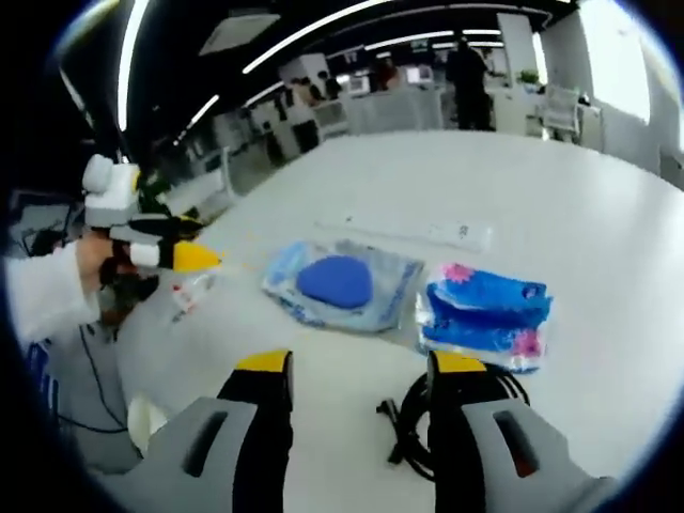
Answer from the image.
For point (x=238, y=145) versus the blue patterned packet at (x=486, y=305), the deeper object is point (x=238, y=145).
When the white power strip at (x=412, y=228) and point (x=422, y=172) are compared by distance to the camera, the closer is the white power strip at (x=412, y=228).
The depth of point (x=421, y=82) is 95.4 inches.
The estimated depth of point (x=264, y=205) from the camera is 23.0 inches.
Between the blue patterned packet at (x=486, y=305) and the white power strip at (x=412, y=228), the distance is 7.1 inches.
